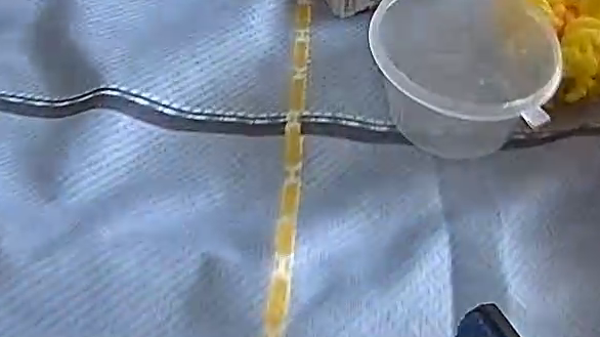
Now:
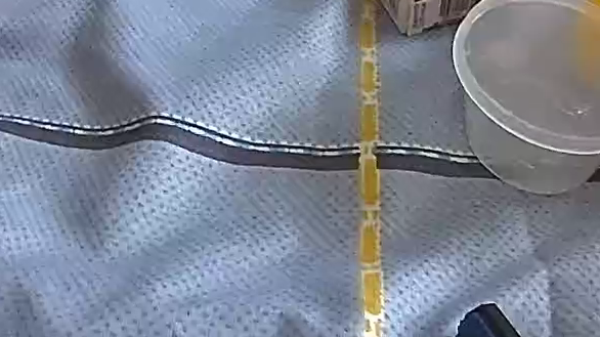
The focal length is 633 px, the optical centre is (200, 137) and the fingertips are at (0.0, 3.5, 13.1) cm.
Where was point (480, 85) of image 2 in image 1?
[392, 61]
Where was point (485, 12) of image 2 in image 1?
out of view
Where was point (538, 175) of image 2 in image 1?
[449, 142]
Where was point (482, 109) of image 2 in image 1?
[393, 82]
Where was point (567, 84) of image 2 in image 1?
[479, 60]
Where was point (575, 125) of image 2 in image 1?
[481, 96]
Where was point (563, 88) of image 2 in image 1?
[475, 64]
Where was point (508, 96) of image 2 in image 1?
[422, 71]
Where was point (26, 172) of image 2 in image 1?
out of view
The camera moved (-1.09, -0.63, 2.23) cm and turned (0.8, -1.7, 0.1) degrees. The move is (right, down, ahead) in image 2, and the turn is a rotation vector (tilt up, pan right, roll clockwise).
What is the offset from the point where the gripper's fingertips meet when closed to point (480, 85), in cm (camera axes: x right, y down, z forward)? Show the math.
Same point in image 1: (392, 61)
Lens distortion: too large to triangulate
Estimated depth ≈ 14.2 cm
Right of the camera ≈ 6.8 cm
Down from the camera ≈ -1.3 cm
From the fingertips = (right, down, depth) - fingertips = (6.8, -1.3, 14.2) - (0.0, 3.5, 13.1) = (6.8, -4.8, 1.1) cm
Is that point where the fingertips would close? no
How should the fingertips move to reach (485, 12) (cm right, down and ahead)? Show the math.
Same point in image 1: out of view, so can't triangulate
Estimated depth ≈ 15.9 cm
Right of the camera ≈ 7.8 cm
Down from the camera ≈ -3.4 cm
From the fingertips = (right, down, depth) - fingertips = (7.8, -3.4, 15.9) - (0.0, 3.5, 13.1) = (7.8, -6.9, 2.8) cm
Is that point where the fingertips would close? no
